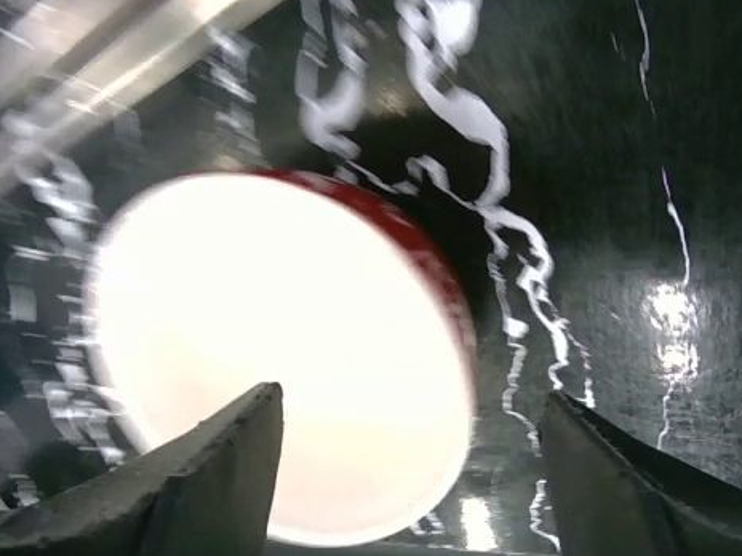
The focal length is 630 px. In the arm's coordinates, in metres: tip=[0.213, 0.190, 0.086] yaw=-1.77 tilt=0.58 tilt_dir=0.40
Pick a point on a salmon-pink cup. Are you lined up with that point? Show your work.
Salmon-pink cup: at (171, 305)
Spot straight below the gripper: (483, 301)
Gap right in the picture ≈ -0.087 m
Gap up in the picture ≈ 0.006 m
Picture right, in the arm's axes = (cos(yaw), sin(yaw)) = (cos(-1.77), sin(-1.77)) = (-0.198, -0.980)
Picture up, in the arm's axes = (-sin(yaw), cos(yaw)) = (0.980, -0.198)
Move = gap right · picture right + gap up · picture up = -0.087 · (-0.198, -0.980) + 0.006 · (0.980, -0.198) = (0.023, 0.084) m
Goal = tip + move = (0.213, 0.190) + (0.023, 0.084) = (0.236, 0.274) m
Length of the move = √(0.023² + 0.084²) = 0.087 m
Lined up (within 0.02 m)? 0.087 ≥ 0.02, so no
